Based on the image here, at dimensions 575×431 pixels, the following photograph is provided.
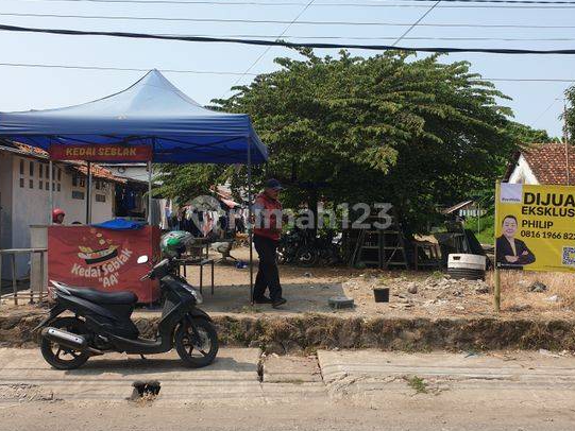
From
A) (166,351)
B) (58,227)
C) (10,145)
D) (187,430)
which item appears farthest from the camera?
(10,145)

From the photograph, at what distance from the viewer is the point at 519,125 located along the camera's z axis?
55.6ft

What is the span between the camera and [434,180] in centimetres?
1587

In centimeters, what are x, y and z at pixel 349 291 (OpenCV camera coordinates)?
(106, 131, 1017)

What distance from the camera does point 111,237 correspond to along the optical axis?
774cm

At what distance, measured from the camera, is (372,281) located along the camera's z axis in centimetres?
1170

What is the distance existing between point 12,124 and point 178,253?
3.00 m

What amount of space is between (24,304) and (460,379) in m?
5.85

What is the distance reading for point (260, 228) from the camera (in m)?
8.32

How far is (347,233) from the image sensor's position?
1555 centimetres

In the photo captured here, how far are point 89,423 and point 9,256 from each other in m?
9.20

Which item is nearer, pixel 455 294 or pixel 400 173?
pixel 455 294

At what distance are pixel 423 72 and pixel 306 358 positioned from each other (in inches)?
403

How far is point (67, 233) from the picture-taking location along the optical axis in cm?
774

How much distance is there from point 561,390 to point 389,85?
1041cm

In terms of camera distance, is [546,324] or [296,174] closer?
[546,324]

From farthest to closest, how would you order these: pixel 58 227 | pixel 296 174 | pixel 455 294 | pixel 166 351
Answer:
pixel 296 174 → pixel 455 294 → pixel 58 227 → pixel 166 351

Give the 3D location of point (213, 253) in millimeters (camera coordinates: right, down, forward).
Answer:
(-2901, 1471, 23045)

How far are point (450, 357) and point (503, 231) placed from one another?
1952 millimetres

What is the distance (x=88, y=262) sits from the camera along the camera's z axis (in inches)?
305

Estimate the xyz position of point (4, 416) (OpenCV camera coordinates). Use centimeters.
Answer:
(-245, 174, 512)

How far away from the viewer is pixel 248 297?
9042 mm

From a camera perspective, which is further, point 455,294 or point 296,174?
point 296,174
